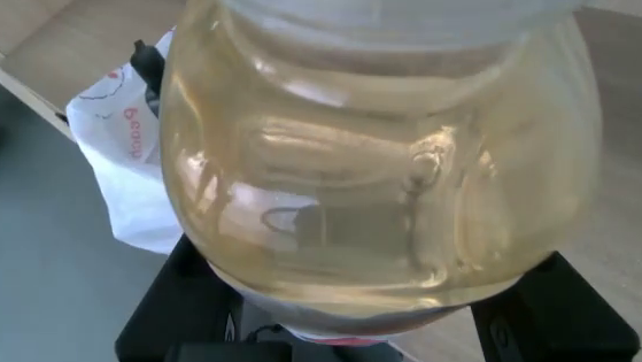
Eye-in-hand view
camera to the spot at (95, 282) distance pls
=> 123.0 centimeters
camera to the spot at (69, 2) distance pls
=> 72.8 centimeters
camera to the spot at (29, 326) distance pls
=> 117.7 centimeters
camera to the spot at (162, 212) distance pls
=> 41.0 centimeters
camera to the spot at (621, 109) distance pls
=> 42.8 centimeters
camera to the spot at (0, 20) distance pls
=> 66.1 centimeters
